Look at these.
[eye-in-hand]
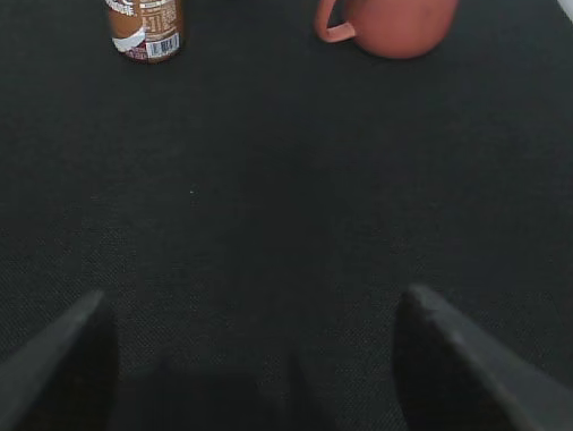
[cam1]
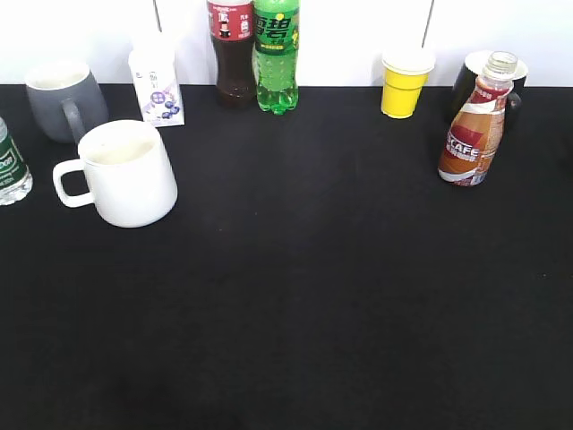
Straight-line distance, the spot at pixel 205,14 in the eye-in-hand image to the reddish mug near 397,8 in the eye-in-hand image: 141 millimeters.
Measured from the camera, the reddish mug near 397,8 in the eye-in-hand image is 364 millimeters away.
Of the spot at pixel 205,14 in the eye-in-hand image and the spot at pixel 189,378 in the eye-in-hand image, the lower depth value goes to the spot at pixel 189,378 in the eye-in-hand image.
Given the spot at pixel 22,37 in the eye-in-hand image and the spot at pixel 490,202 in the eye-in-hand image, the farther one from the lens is the spot at pixel 22,37 in the eye-in-hand image.
